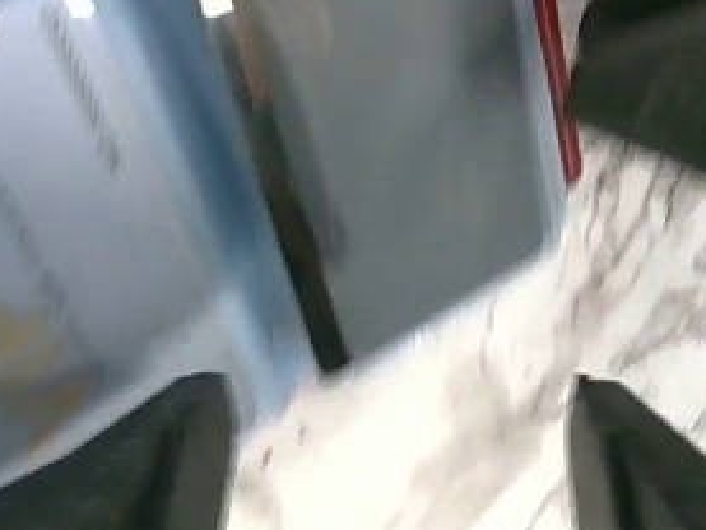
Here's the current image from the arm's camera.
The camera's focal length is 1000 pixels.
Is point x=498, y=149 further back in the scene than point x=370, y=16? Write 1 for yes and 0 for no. 1
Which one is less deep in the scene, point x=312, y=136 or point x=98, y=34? Point x=98, y=34, by the look of it.
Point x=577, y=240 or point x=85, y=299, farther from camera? That's point x=577, y=240.
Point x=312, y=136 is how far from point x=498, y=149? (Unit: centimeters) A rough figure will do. Around 4 cm.
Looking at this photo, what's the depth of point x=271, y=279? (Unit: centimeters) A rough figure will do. It's roughly 17 cm from the lens.
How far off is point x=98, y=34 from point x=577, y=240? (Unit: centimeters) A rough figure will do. About 14 cm, straight-line.
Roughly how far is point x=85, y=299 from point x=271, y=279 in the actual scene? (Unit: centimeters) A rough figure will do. ~3 cm
